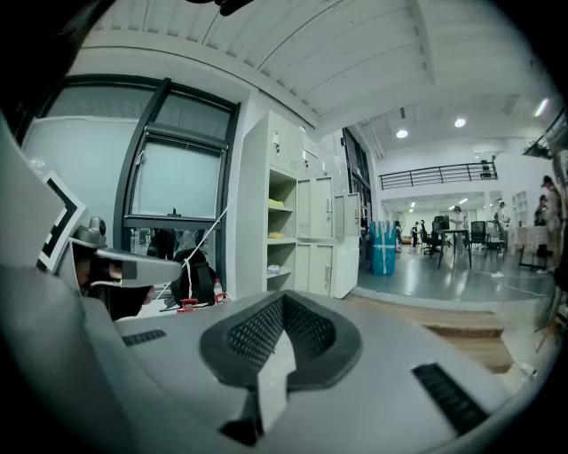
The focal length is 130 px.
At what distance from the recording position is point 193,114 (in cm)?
108.9

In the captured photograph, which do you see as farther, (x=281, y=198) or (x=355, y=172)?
(x=355, y=172)

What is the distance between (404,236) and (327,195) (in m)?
5.474

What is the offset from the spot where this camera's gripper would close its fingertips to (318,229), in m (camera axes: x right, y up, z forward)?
(0.234, 0.022, 0.754)

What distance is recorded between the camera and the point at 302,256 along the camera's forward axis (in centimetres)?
89.8

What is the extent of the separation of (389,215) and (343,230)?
5646 millimetres

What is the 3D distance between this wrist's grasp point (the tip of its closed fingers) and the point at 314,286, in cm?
86.1

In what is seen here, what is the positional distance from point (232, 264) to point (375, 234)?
2146 millimetres

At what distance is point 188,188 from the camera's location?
1.088 metres

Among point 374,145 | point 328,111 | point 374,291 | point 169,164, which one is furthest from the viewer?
point 374,145

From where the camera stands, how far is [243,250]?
91.5 cm

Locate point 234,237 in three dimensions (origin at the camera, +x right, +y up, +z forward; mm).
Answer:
(-423, -111, 1114)

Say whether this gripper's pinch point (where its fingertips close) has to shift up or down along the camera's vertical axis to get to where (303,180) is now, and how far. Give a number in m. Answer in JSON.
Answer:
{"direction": "up", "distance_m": 0.369}

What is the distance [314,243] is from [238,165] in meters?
0.956

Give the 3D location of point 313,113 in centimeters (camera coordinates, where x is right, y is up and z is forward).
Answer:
(48.9, 181.4, 177.3)

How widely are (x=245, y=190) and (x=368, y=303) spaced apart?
168.0 centimetres

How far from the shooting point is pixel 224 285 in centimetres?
121.4

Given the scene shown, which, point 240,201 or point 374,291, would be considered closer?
point 240,201

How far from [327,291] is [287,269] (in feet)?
1.050

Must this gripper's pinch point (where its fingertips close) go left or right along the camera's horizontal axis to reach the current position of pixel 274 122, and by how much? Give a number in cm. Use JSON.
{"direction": "left", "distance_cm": 5.6}

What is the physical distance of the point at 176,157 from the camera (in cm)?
98.9

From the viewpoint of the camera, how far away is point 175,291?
0.689m

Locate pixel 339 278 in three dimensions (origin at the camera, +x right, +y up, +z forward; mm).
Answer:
(567, -554, 1244)

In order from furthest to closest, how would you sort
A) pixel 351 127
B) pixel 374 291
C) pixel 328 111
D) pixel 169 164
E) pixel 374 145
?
1. pixel 374 145
2. pixel 351 127
3. pixel 328 111
4. pixel 374 291
5. pixel 169 164

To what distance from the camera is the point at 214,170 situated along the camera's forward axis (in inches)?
49.09

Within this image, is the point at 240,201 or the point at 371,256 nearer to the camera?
the point at 240,201

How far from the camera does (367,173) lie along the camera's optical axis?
206.22 inches
